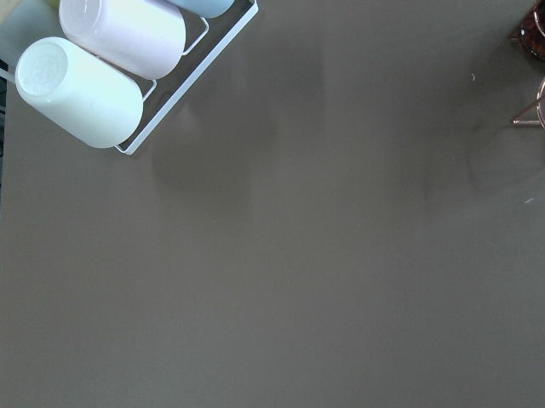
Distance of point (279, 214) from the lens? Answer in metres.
0.426 meters
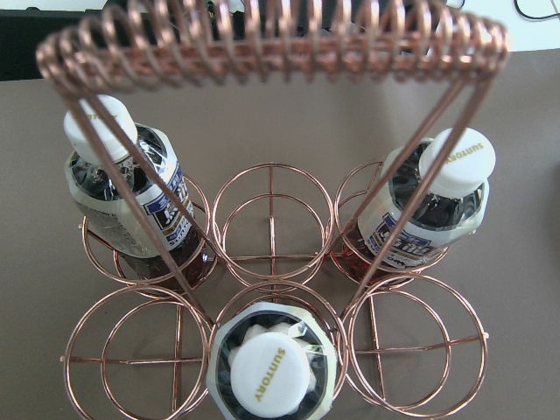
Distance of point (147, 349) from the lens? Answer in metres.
0.360 meters
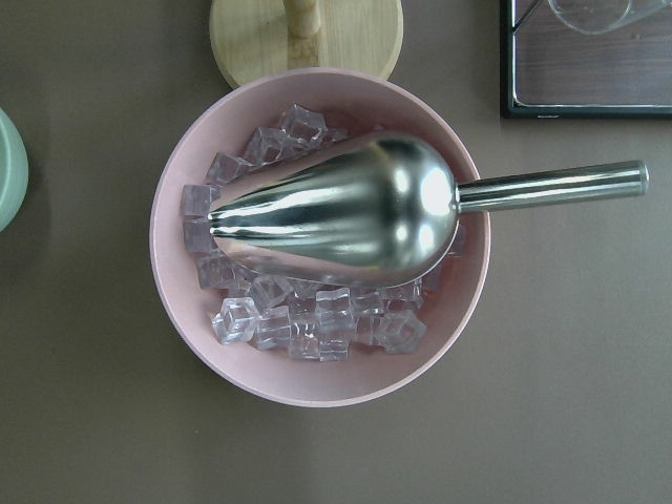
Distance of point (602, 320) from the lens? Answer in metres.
0.378 meters
